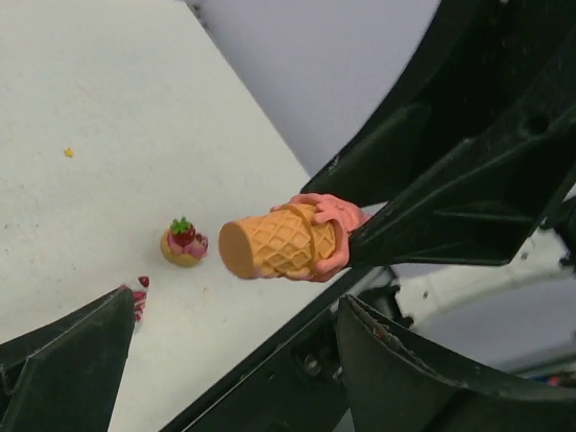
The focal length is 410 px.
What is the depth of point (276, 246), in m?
0.149
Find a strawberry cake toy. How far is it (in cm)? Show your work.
Pixel: (183, 244)
Edges: (167, 230), (200, 261)
Size in pixels = √((200 - 167)² + (261 - 230)²) = 45 px
True size ≈ 6.0 cm
Distance from the camera = focal length · true size / size in pixels = 410 · 6.0 / 45 = 54.7 cm
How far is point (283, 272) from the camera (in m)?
0.157
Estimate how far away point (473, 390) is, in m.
0.064
